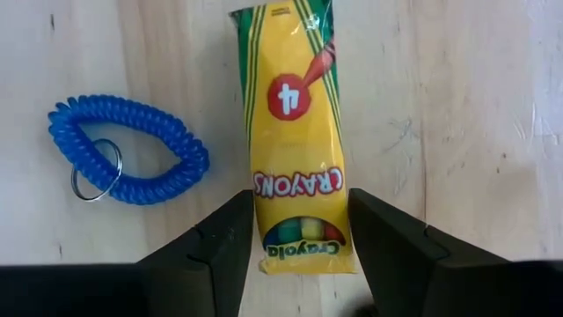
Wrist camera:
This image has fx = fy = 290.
Check which of the yellow crayon pack at [295, 132] and the surface at [541, 214] is farther from the camera.

The surface at [541, 214] is further away.

distance from camera to the surface at [91, 224]? In centimetres, please.

I'd say 12.2 cm.

Next, the distance between the yellow crayon pack at [295, 132] and the surface at [318, 58]. In centimetres, please.

About 2.6 cm, straight-line.

What's the 3D distance the surface at [98, 172] to the surface at [119, 160]? In centimetres, please.

Just about 0.9 cm.

How far does the camera sit from the surface at [318, 58]? In centimetres, please.

I'd estimate 9.5 cm.

Give me the range from the camera to the surface at [166, 187]. In centimetres, please.

Maybe 11.3 cm.

Estimate depth: the surface at [119, 160]. In centimetres, please.

About 11.5 cm from the camera.

